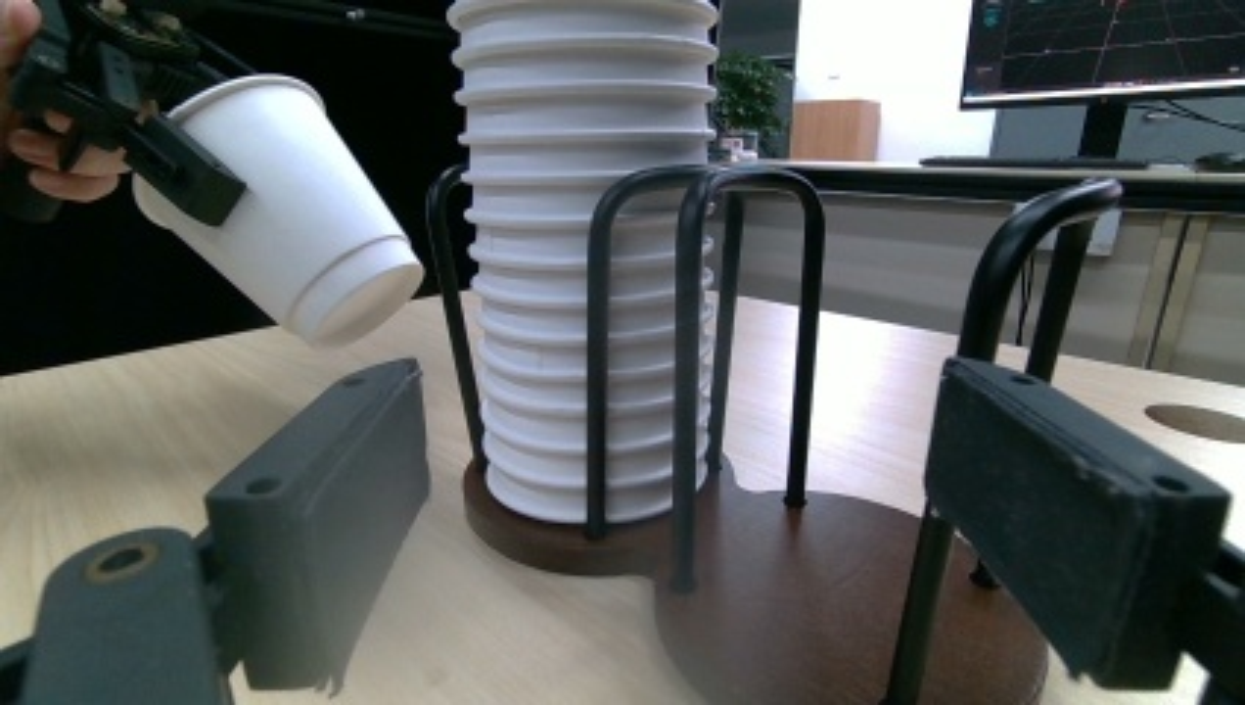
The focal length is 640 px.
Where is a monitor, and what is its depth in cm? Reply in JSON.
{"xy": [1099, 54], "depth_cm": 139.3}
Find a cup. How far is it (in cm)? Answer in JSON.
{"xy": [309, 245], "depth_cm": 25.2}
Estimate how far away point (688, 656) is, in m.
0.17
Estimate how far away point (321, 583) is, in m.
0.07
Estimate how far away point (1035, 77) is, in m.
1.48
